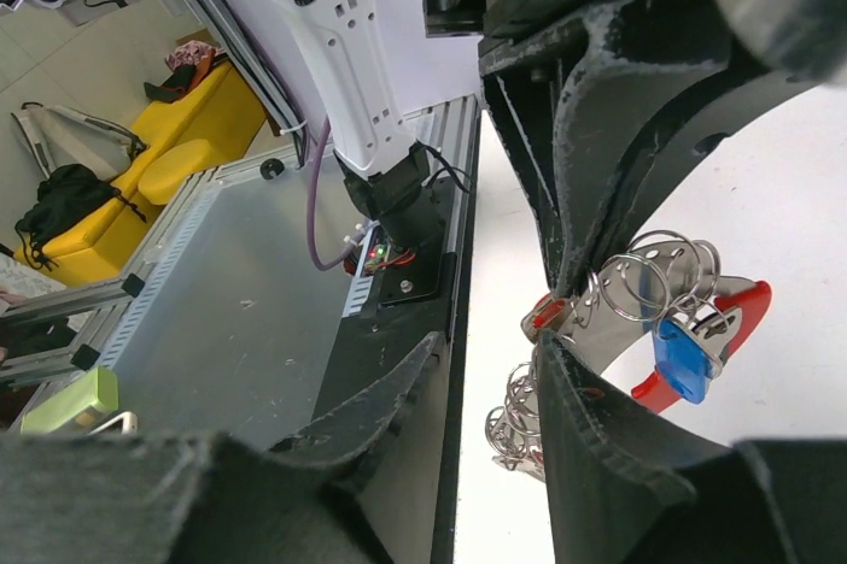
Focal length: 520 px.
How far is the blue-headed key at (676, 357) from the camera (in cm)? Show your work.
Physical size ~ 2.6 cm
Edges: (654, 335), (707, 387)
Size in the image = sqrt((707 - 654)**2 + (387 - 335)**2) = 74 px
Distance = focal length * physical size / size in the image = 520 * 2.6 / 74 = 18.3 cm
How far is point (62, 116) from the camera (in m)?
2.279
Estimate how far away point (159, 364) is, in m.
0.627
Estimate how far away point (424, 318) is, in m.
0.528
